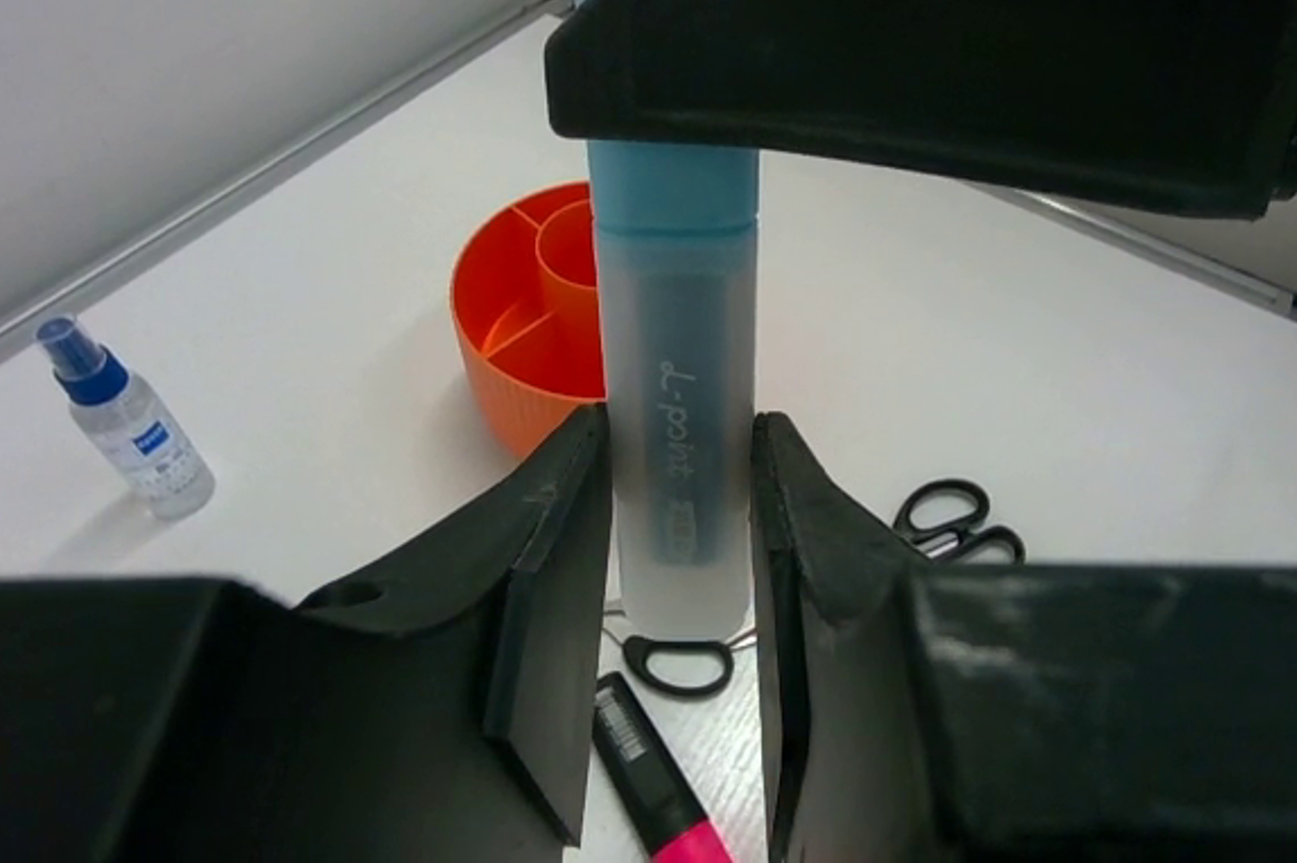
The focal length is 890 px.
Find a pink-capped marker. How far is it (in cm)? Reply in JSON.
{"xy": [674, 830], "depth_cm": 34.7}
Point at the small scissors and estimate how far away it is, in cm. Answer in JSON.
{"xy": [956, 536], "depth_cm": 44.9}
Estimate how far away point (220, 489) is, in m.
0.447
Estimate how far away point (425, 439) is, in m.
0.474
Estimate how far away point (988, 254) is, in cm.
59.7
